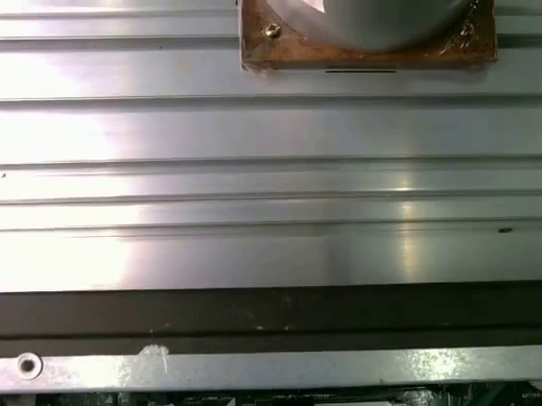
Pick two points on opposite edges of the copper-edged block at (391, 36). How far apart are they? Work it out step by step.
True size ≈ 15.7 cm
Opposite edges: (239, 36), (495, 36)
Size in the image = 495 − 239 = 256 px
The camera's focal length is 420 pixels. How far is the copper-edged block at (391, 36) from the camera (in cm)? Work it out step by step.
Depth = focal length × true size ÷ size in the image = 420 × 15.7 ÷ 256 = 25.8 cm
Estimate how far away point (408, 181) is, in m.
0.25
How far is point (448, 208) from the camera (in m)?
0.25
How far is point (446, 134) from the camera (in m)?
0.26
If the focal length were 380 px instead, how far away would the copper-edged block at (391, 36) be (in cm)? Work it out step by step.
Depth = focal length × true size ÷ size in the image = 380 × 15.7 ÷ 256 = 23.3 cm
